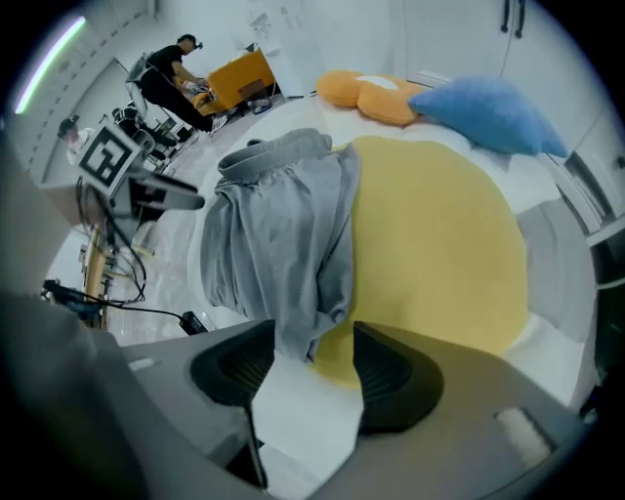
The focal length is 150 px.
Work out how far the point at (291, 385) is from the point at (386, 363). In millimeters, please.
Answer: Just about 108 millimeters.
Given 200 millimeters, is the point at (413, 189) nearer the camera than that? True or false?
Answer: true
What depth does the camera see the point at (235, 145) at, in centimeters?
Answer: Estimated at 30.3 centimeters.
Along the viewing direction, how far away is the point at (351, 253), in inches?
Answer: Its depth is about 4.9 inches.
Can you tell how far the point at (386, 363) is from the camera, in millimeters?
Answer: Close to 56 millimeters.
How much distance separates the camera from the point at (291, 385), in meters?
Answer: The point at (291, 385) sits about 0.111 meters away.
